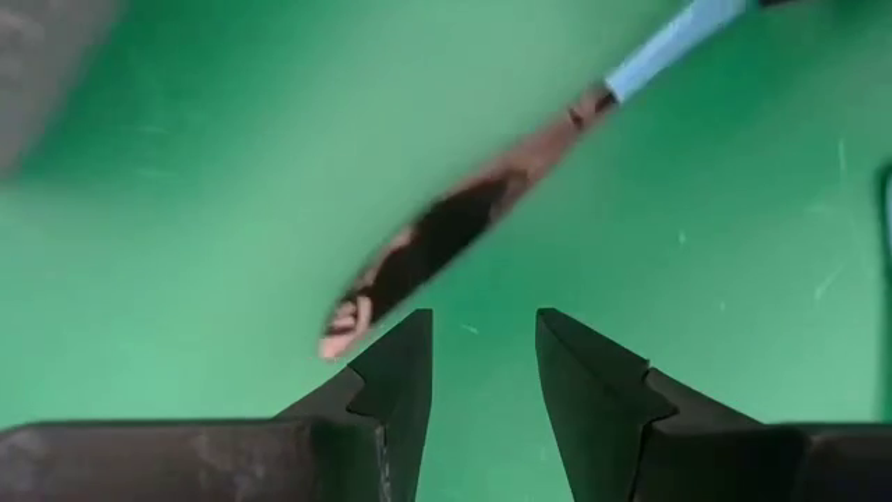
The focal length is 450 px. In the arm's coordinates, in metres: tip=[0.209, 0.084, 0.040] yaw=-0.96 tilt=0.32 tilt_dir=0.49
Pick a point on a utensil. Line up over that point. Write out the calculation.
Utensil: pixel (460, 230)
Where the gripper would land: (475, 309)
Offset right in the image ≈ -0.005 m
Offset up in the image ≈ 0.026 m
Image right, in the arm's axes = (cos(yaw), sin(yaw)) = (cos(-0.96), sin(-0.96)) = (0.574, -0.819)
Image up, in the arm's axes = (-sin(yaw), cos(yaw)) = (0.819, 0.574)
Move = offset right · image right + offset up · image up = -0.005 · (0.574, -0.819) + 0.026 · (0.819, 0.574) = (0.018, 0.019) m
Goal = tip + move = (0.209, 0.084) + (0.018, 0.019) = (0.227, 0.103) m
Distance to move = √(0.018² + 0.019²) = 0.026 m
Lined up already (within 0.02 m)? 0.026 ≥ 0.02, so no
